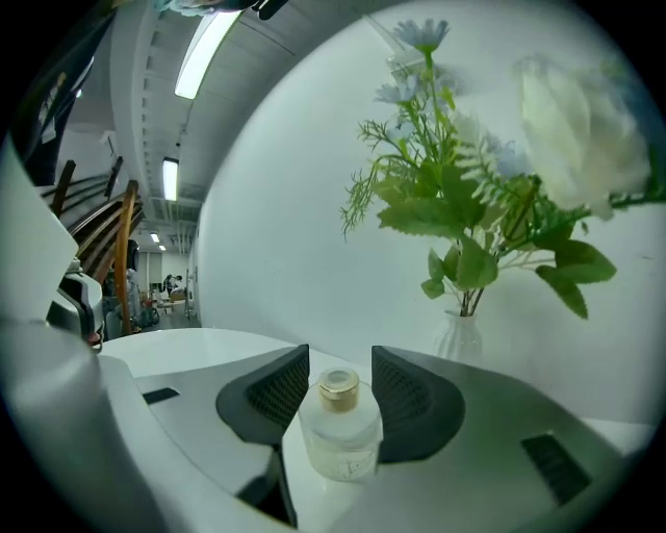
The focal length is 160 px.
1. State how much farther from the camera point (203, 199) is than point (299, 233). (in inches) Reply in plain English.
Something like 80.5 inches.
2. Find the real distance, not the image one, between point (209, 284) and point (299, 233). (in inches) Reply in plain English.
Just about 62.5 inches.
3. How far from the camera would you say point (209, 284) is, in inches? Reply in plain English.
Depth: 54.6 inches.
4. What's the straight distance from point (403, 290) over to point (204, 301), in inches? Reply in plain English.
It comes to 96.8 inches.
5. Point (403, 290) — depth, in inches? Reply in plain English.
About 8.8 inches.
